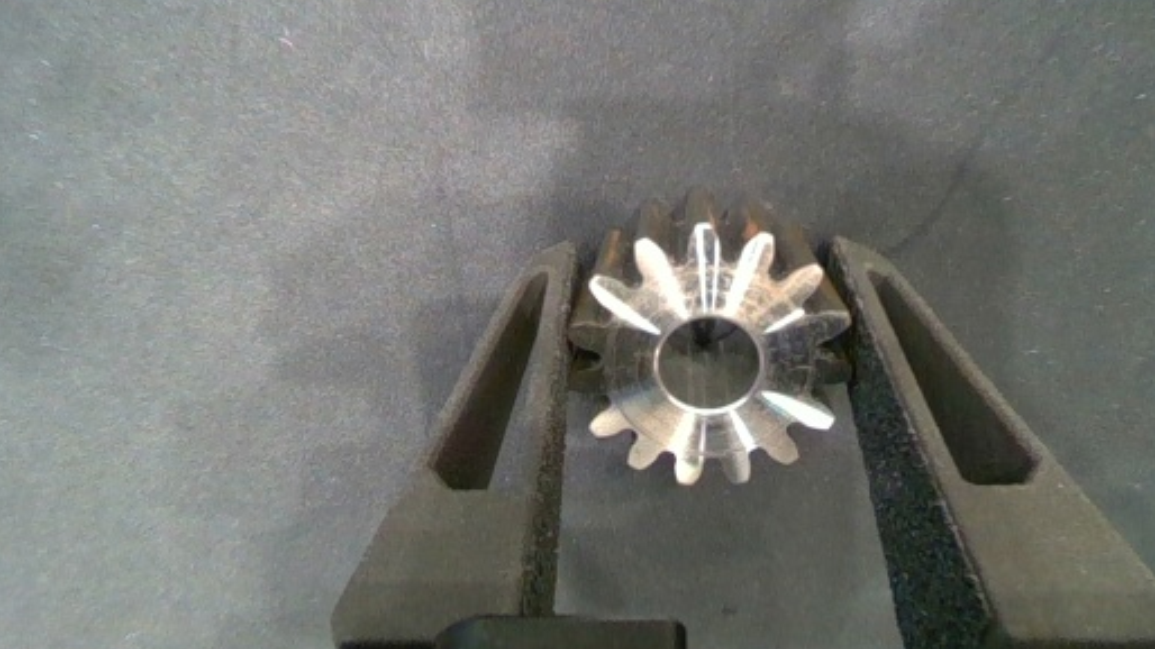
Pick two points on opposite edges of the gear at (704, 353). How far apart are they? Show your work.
Actual span ≈ 3.0 cm
Endpoints: (604, 355), (817, 351)
Apparent span = √((817 − 604)² + (355 − 351)²) = 213 px
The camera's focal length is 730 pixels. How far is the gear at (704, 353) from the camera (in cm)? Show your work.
Depth = focal length × actual span ÷ apparent span = 730 × 3.0 ÷ 213 = 10.3 cm
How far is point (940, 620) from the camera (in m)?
0.075
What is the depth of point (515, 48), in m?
0.115
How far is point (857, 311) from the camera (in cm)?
10.4
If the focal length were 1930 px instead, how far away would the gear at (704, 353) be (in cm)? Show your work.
Depth = focal length × actual span ÷ apparent span = 1930 × 3.0 ÷ 213 = 27.2 cm
